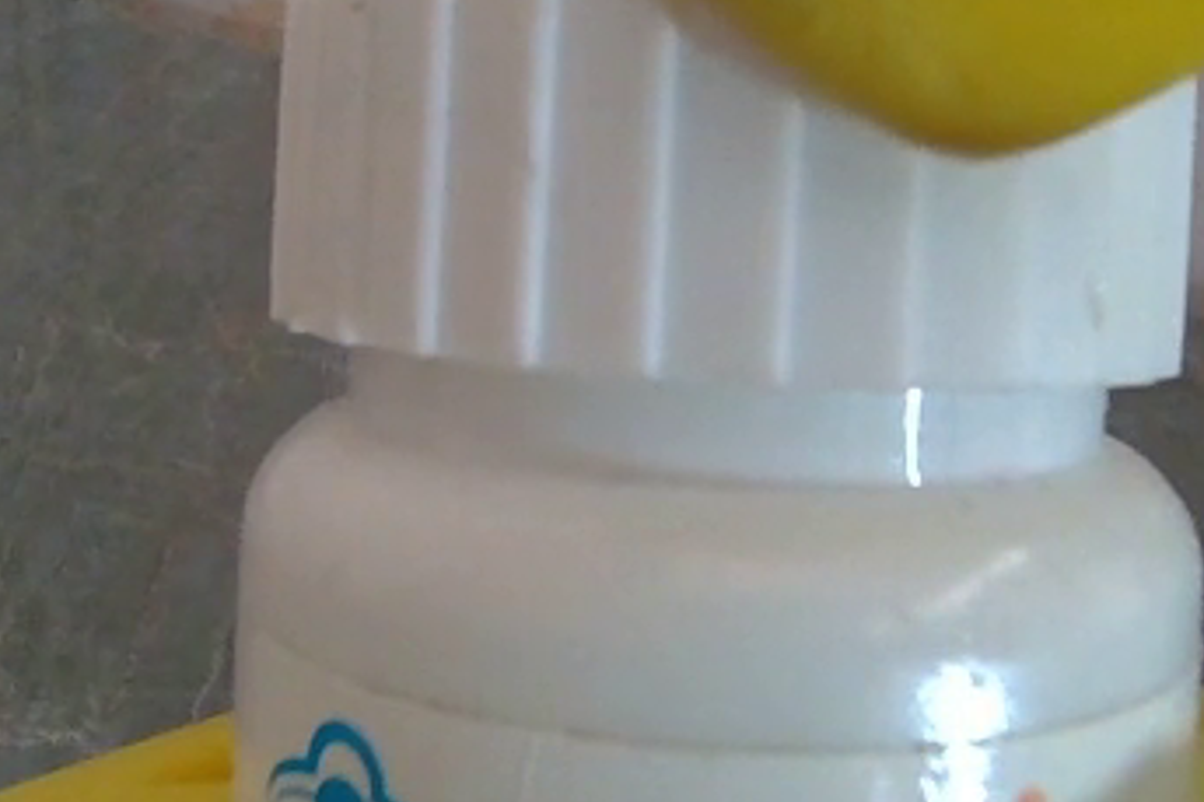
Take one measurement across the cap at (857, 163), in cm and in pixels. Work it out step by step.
True size ≈ 4.1 cm
Opposite edges: (282, 136), (1188, 180)
Size in the image = √((1188 - 282)² + (180 - 136)²) = 907 px
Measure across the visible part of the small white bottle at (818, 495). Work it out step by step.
True size ≈ 4.3 cm
Opposite edges: (253, 495), (1174, 495)
Size in the image = 1174 - 253 = 921 px
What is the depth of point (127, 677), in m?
0.30
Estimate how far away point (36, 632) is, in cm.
30.6
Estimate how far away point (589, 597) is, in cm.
5.3
